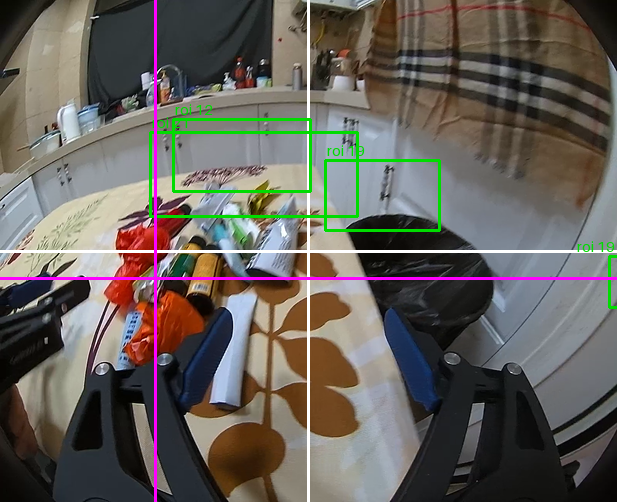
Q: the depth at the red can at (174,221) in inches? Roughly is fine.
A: 10 in
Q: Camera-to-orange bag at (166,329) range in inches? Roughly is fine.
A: 5 in
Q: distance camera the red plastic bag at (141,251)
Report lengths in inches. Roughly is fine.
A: 7 in
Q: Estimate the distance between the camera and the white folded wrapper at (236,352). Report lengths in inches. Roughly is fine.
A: 6 in
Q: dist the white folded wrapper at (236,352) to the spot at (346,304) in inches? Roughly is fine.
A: 4 in
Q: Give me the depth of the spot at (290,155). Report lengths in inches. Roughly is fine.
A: 46 in
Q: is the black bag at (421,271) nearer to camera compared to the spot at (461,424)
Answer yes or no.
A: no
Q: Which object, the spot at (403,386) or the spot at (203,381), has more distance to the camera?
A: the spot at (403,386)
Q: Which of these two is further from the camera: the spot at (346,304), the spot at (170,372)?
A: the spot at (346,304)
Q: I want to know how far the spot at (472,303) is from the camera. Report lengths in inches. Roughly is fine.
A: 12 in
